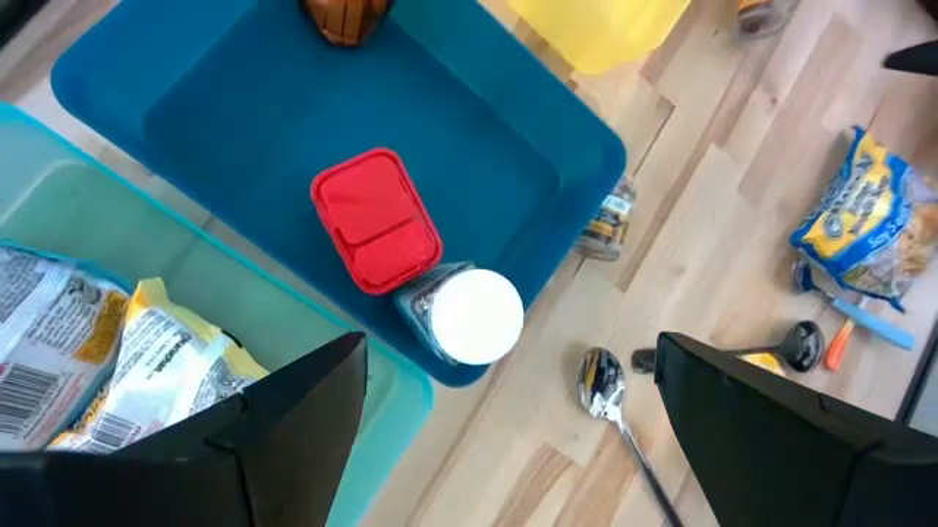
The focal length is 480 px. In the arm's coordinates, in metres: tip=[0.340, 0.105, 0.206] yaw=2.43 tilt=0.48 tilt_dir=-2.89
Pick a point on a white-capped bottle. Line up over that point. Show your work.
White-capped bottle: pixel (468, 314)
Where the gripper would land: (424, 319)
Error right in the picture ≈ 0.019 m
Error up in the picture ≈ 0.003 m
Picture right, in the arm's axes = (cos(yaw), sin(yaw)) = (cos(2.43), sin(2.43)) = (-0.757, 0.653)
Picture up, in the arm's axes = (-sin(yaw), cos(yaw)) = (-0.653, -0.757)
Move = error right × picture right + error up × picture up = 0.019 × (-0.757, 0.653) + 0.003 × (-0.653, -0.757) = (-0.016, 0.010) m
New position = tip + move = (0.340, 0.105) + (-0.016, 0.010) = (0.324, 0.115) m
Length of the move = √((-0.016)² + 0.010²) = 0.019 m
Lined up to begin with (within 0.02 m)? 0.019 < 0.02, so yes
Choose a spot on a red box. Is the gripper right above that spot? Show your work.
Red box: pixel (375, 220)
Where the gripper would land: (424, 319)
Error right in the picture ≈ -0.021 m
Error up in the picture ≈ 0.048 m
Picture right, in the arm's axes = (cos(yaw), sin(yaw)) = (cos(2.43), sin(2.43)) = (-0.757, 0.653)
Picture up, in the arm's axes = (-sin(yaw), cos(yaw)) = (-0.653, -0.757)
Move = error right × picture right + error up × picture up = -0.021 × (-0.757, 0.653) + 0.048 × (-0.653, -0.757) = (-0.015, -0.050) m
New position = tip + move = (0.340, 0.105) + (-0.015, -0.050) = (0.325, 0.055) m
Length of the move = √((-0.015)² + (-0.050)²) = 0.052 m
Lined up (within 0.02 m)? 0.052 ≥ 0.02, so no
